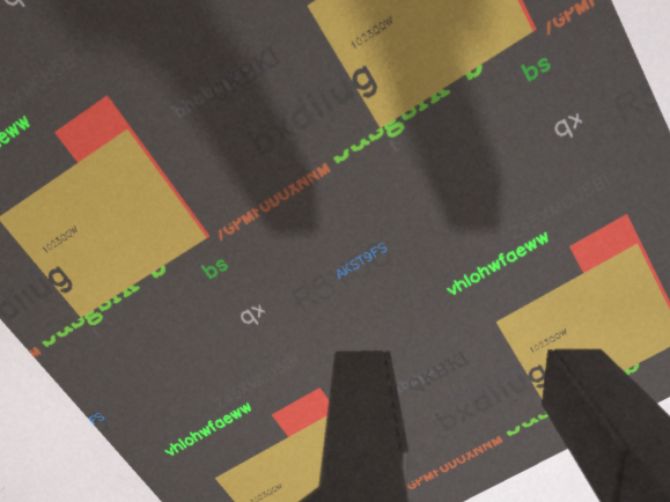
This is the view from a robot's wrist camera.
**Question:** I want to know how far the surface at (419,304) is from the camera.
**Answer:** The camera is separated from the surface at (419,304) by 14.8cm.

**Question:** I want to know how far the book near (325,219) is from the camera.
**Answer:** The camera is separated from the book near (325,219) by 14.2cm.

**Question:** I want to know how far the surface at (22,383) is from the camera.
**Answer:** The camera is separated from the surface at (22,383) by 17.9cm.

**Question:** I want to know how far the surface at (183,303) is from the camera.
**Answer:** The camera is separated from the surface at (183,303) by 14.8cm.

